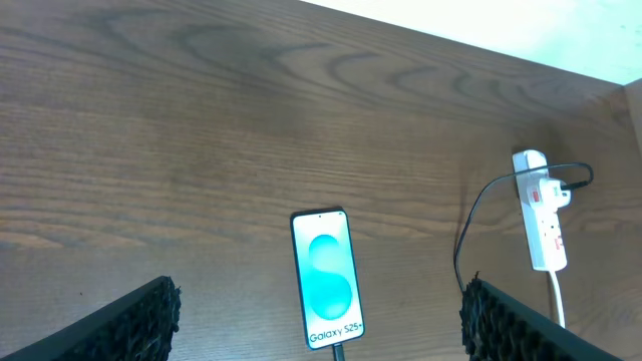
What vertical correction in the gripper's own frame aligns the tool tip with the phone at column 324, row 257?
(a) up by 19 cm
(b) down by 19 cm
b
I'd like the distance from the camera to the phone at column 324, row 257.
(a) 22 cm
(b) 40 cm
b
